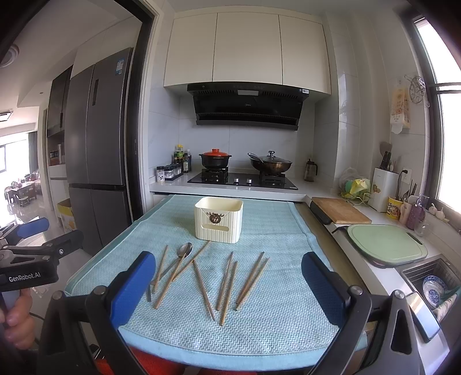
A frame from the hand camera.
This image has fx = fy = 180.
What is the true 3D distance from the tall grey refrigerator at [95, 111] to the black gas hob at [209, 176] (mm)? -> 1066
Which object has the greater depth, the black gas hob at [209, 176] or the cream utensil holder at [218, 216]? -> black gas hob
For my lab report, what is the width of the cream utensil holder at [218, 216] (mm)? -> 161
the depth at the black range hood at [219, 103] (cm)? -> 127.2
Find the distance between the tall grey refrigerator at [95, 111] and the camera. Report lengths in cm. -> 93.7
